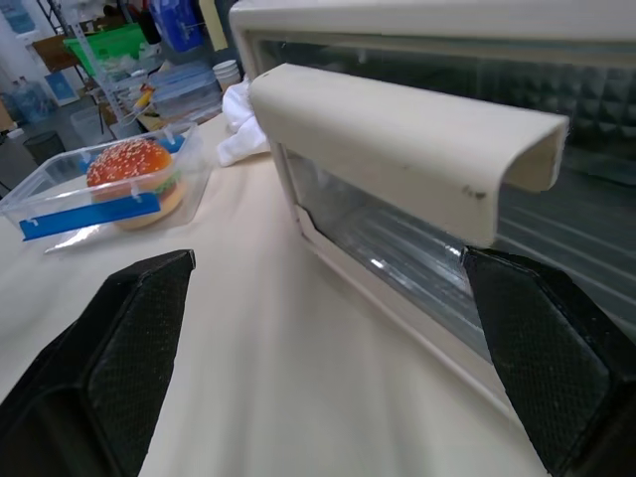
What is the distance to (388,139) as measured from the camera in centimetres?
11.5

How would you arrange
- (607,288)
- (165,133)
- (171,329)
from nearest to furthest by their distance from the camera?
(171,329) < (607,288) < (165,133)

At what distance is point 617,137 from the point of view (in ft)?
0.82

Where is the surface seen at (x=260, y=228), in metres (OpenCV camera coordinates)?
(-0.050, -0.009, 0.385)

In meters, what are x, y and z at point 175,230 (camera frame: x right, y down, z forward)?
(-0.145, -0.007, 0.416)

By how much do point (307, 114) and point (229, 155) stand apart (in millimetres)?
366

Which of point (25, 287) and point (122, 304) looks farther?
point (25, 287)

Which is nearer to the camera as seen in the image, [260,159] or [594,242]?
[594,242]

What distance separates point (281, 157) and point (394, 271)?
0.10 m

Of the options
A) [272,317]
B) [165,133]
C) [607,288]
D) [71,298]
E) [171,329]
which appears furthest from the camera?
[165,133]

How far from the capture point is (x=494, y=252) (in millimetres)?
96

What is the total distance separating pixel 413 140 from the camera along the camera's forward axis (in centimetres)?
10.7

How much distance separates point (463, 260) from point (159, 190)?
0.34m

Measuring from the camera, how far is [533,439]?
0.07 meters

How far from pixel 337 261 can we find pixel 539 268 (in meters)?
0.19

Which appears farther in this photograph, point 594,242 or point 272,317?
point 272,317

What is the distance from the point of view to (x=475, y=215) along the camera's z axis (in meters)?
0.10

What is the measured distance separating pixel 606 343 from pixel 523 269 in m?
0.02

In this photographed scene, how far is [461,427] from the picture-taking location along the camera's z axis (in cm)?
19.6

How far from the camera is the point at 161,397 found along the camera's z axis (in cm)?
7.9

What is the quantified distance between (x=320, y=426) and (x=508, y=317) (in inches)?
6.43

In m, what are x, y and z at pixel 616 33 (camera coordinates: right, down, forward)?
(0.061, -0.041, 0.078)

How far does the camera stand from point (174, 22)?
103.2 centimetres
